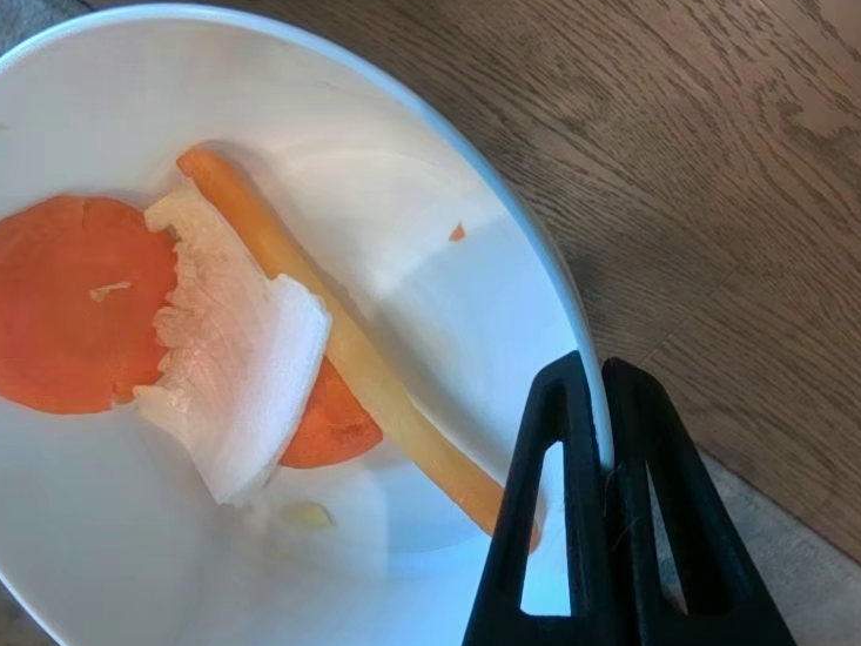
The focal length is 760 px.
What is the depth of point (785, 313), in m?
0.577
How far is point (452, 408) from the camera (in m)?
0.150
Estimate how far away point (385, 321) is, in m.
0.149
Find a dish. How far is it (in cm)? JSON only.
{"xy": [134, 616], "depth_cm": 14.7}
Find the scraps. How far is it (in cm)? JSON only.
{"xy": [170, 335], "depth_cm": 15.2}
